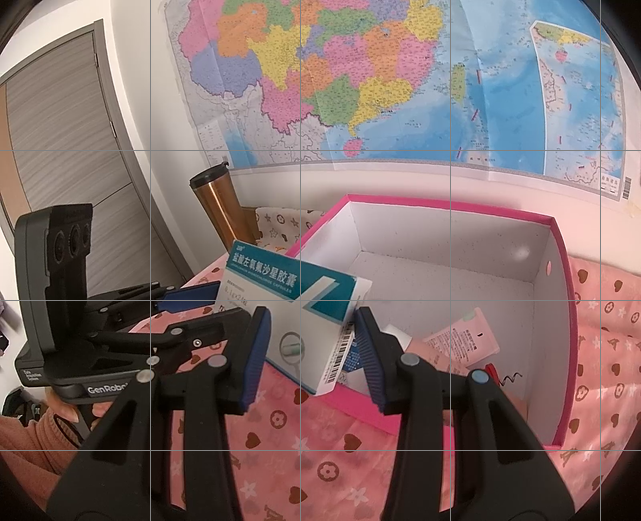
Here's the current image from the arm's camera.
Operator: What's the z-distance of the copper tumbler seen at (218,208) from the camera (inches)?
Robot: 17.9 inches, roughly.
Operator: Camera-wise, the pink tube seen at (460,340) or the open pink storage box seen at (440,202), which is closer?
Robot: Pretty sure it's the pink tube.
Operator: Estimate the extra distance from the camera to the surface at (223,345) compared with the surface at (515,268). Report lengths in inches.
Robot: 3.2 inches more distance.
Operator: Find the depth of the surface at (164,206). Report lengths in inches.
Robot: The depth is 48.3 inches.
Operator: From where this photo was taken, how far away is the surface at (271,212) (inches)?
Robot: That's 20.7 inches.
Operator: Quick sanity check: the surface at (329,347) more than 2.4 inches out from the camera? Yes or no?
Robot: yes
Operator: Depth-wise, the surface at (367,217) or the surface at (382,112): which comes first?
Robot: Closer: the surface at (382,112)
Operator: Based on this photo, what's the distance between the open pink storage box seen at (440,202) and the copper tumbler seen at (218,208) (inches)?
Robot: 15.2 inches
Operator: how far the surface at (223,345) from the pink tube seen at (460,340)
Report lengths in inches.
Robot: Around 11.8 inches, point to point.
